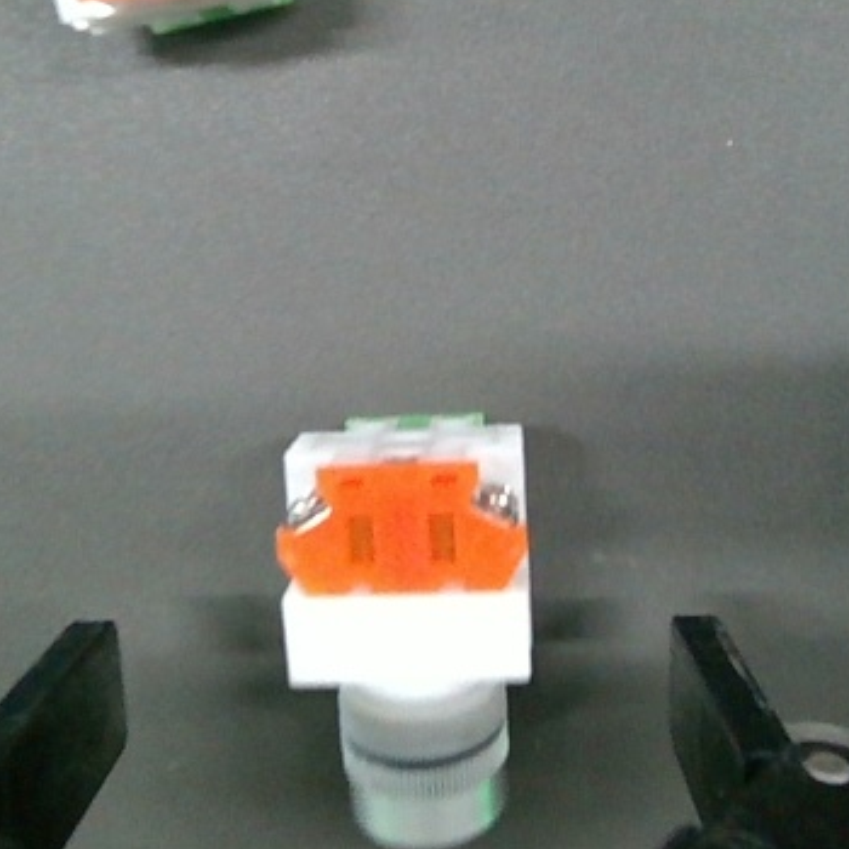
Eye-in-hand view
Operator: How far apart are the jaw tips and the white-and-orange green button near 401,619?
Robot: The white-and-orange green button near 401,619 sits 3.1 cm from the gripper's fingertips.
